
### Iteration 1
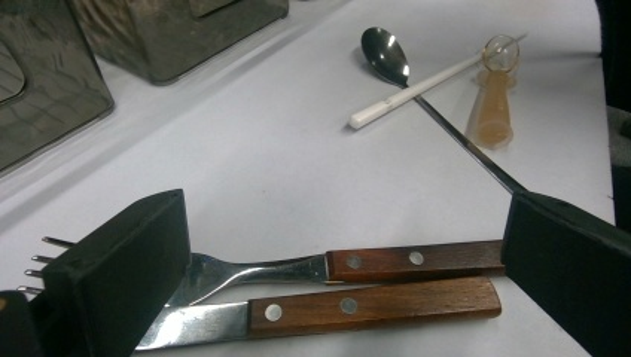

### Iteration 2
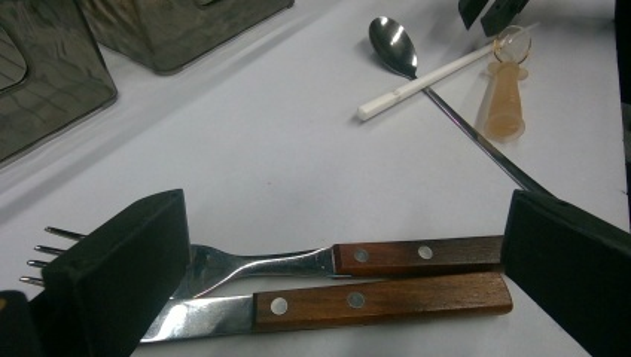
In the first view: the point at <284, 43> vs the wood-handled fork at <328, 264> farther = the point at <284, 43>

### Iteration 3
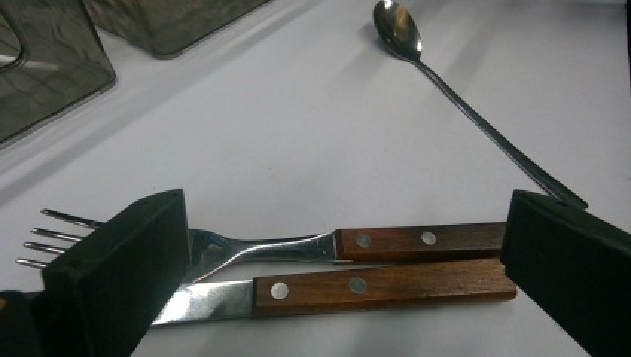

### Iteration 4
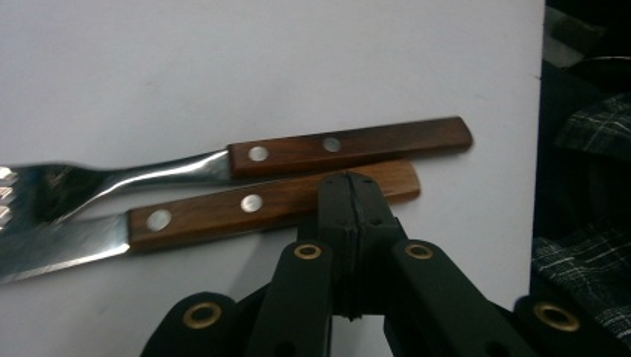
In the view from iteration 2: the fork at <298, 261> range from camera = 13 centimeters

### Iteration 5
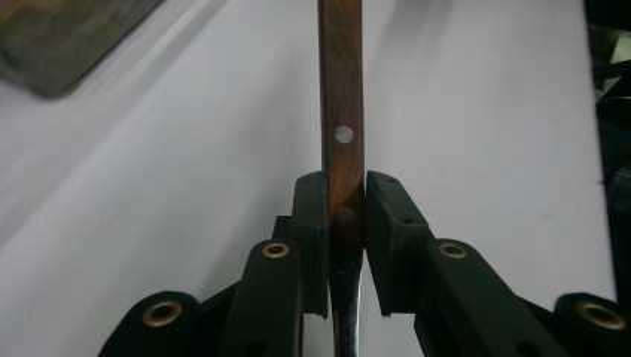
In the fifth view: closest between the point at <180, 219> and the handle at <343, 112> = the handle at <343, 112>
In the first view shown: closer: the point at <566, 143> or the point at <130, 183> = the point at <130, 183>
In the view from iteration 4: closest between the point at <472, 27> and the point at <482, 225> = the point at <482, 225>
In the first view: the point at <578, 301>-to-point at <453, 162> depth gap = 12 centimeters
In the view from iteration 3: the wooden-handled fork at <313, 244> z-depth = 13 centimeters
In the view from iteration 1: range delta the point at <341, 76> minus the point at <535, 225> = 16 centimeters
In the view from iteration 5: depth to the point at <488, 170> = 17 centimeters
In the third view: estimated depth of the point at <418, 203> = 15 centimeters
